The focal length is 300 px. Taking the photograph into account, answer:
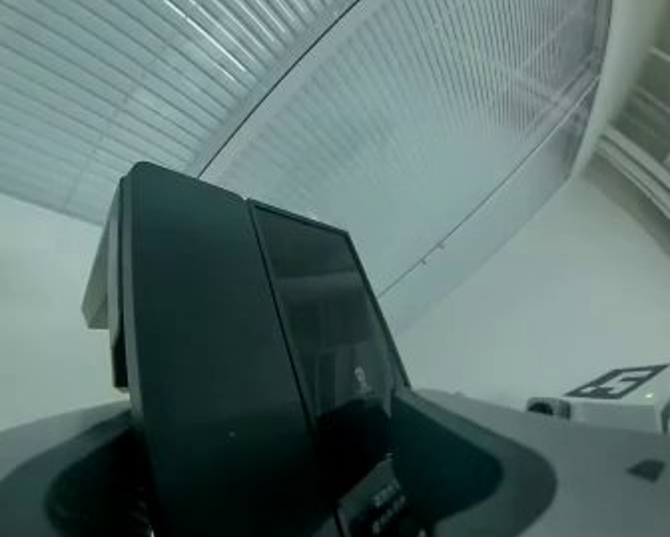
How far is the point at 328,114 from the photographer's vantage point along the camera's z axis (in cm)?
55.2

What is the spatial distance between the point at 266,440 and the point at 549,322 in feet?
8.376

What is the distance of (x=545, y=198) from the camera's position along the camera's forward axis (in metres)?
2.084

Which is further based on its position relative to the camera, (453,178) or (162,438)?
(453,178)

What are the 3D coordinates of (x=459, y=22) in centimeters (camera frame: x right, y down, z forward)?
(29.9, -52.8, 54.3)

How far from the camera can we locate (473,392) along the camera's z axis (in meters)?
2.095

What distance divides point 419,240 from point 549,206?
1.690 m

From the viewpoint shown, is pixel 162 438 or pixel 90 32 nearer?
pixel 162 438

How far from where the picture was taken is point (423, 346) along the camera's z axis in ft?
7.478

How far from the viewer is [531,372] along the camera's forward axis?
201.2 cm

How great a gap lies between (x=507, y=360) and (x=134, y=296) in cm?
249.0

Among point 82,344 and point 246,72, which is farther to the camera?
point 246,72

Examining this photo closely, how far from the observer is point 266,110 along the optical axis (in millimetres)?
426

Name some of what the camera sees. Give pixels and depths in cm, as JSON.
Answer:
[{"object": "telephone", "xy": [242, 442], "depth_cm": 8.5}]

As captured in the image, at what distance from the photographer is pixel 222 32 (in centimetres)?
33.4

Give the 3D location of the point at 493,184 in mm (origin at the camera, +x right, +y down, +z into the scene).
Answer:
(712, -359, 1278)

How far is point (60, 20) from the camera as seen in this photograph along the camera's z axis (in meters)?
0.196

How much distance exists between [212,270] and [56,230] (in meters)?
0.415
